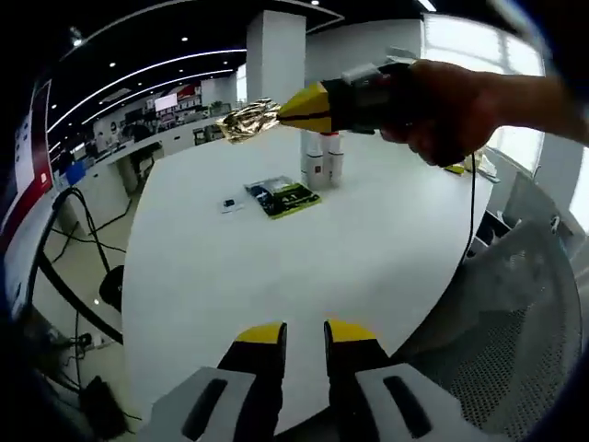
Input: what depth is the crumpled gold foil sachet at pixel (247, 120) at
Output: 0.153 m
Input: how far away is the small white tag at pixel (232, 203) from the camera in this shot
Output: 0.383 m
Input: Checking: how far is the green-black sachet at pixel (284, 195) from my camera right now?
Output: 0.400 m
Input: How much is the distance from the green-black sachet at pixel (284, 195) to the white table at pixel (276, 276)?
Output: 0.205 m
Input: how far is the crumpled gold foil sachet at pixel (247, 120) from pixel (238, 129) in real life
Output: 0.012 m
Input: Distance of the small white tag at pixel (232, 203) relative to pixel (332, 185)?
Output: 0.229 m
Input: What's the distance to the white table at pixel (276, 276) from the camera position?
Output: 0.245 m
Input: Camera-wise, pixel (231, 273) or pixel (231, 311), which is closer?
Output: pixel (231, 311)
